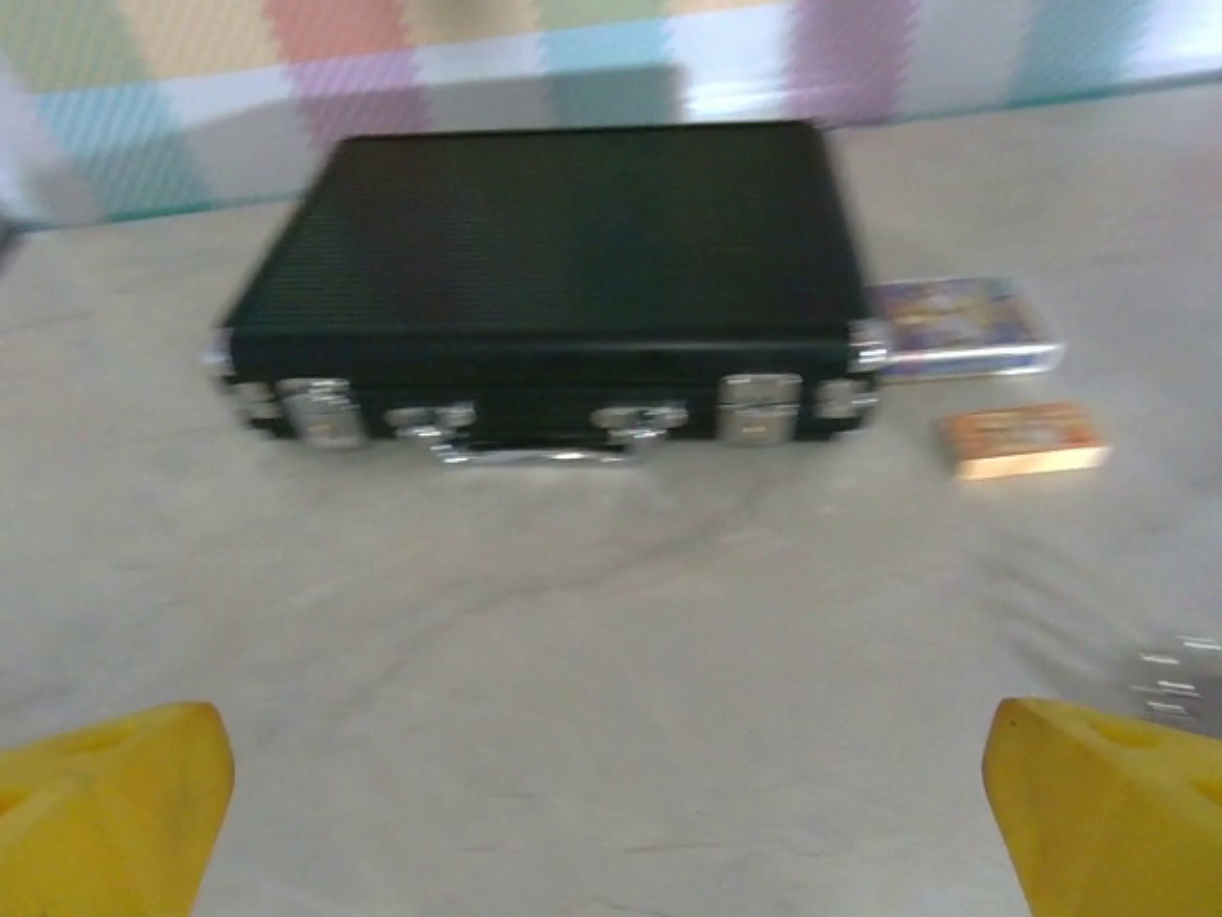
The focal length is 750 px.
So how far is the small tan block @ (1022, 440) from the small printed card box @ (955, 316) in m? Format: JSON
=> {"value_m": 0.080}
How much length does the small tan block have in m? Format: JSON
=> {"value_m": 0.065}
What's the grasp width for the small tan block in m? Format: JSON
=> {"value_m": 0.033}
